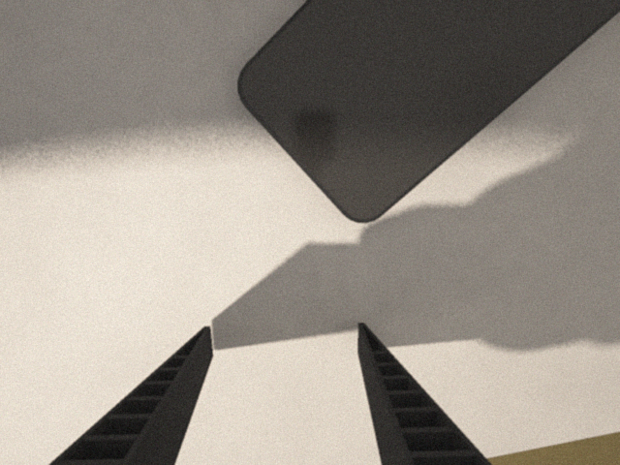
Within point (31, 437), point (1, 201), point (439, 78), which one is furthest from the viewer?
point (31, 437)

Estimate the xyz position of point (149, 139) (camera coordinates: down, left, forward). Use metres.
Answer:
(-0.036, 0.062, 0.140)

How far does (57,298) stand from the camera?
0.157 metres

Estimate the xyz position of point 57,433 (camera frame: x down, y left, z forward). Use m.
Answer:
(0.097, 0.121, 0.174)

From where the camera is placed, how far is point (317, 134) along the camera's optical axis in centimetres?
13.1

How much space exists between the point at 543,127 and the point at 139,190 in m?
0.159

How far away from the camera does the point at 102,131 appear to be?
14.0 centimetres

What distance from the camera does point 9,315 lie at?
6.27 inches

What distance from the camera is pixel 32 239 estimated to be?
15.1 centimetres

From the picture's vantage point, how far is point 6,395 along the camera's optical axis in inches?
6.67

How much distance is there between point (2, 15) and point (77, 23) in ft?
0.088

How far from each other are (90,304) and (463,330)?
0.534 ft

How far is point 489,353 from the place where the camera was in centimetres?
16.1

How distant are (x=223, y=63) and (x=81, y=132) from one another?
0.201ft

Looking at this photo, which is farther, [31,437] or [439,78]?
[31,437]

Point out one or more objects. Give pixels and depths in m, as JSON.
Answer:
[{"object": "phone", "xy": [401, 84], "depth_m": 0.127}]

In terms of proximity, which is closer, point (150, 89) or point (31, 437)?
point (150, 89)

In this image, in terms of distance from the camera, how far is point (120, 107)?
0.451 ft
